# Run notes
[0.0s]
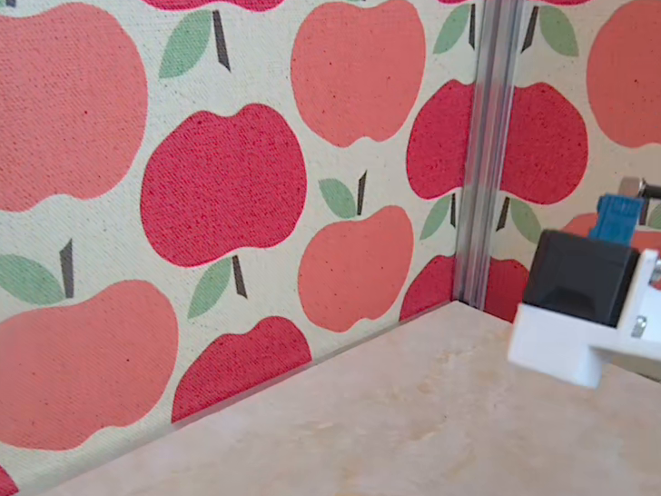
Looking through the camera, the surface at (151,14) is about 0.51 meters away.
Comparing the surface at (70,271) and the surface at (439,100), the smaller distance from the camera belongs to the surface at (70,271).
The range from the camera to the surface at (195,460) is 0.50 meters.
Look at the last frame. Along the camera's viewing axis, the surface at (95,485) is 0.47 meters out.
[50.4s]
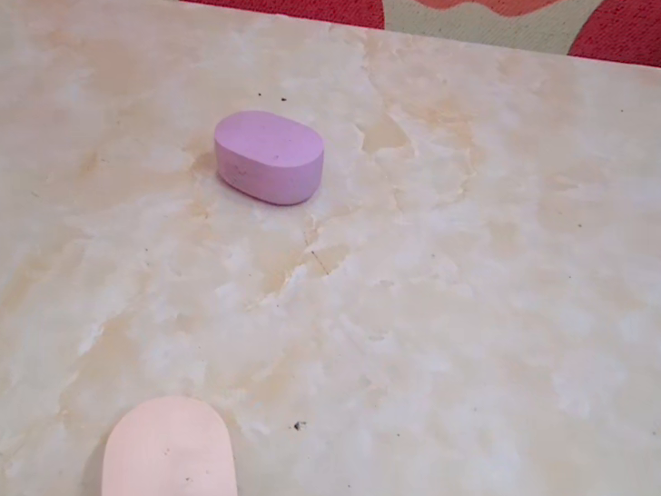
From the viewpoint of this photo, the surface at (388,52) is 0.46 meters away.
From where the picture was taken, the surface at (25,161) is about 0.34 meters away.
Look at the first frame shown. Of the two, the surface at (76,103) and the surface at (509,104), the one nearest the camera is the surface at (76,103).
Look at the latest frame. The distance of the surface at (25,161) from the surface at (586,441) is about 0.31 meters.
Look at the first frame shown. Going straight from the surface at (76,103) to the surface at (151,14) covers 0.09 meters.
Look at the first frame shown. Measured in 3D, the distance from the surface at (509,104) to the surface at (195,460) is 0.55 meters.
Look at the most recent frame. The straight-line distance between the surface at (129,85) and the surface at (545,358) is 0.30 meters.
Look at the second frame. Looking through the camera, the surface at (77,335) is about 0.25 meters away.
